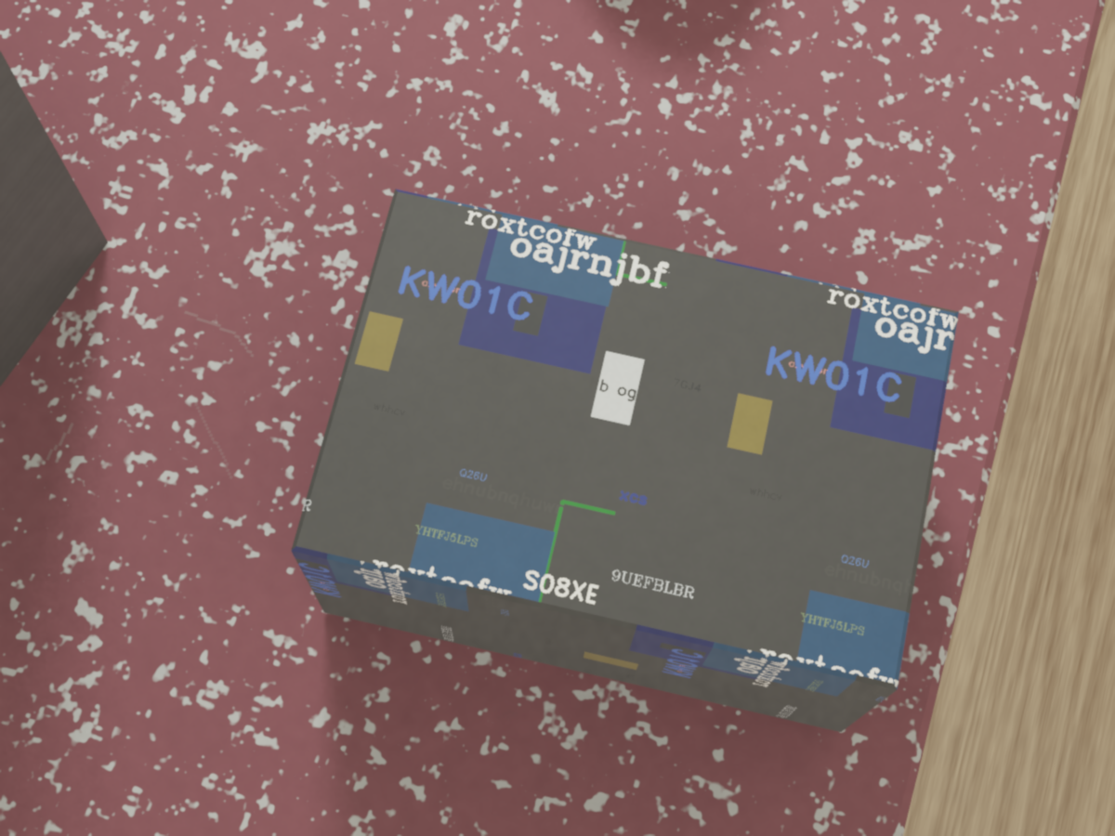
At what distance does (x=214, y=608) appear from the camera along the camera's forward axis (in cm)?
32.9

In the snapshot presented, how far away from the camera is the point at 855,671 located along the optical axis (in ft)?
0.90

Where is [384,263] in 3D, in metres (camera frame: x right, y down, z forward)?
(-0.031, -0.027, 0.297)

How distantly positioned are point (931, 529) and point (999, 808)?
2.670ft

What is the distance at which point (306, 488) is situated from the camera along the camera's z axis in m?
0.34

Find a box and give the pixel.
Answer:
[630,462]

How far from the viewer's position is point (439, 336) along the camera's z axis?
11.51 inches

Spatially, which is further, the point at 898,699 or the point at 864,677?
the point at 898,699

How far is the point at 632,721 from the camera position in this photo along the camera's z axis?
0.32 metres

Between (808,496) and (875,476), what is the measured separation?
0.040 ft

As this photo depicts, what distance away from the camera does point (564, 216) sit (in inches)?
14.08

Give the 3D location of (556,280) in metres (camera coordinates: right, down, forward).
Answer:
(0.000, -0.024, 0.296)

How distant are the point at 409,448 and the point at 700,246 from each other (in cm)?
9.9

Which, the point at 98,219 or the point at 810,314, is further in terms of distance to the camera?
the point at 98,219

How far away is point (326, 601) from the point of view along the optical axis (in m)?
0.32

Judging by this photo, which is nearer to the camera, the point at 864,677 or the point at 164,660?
the point at 864,677

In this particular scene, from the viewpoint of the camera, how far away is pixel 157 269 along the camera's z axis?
352mm
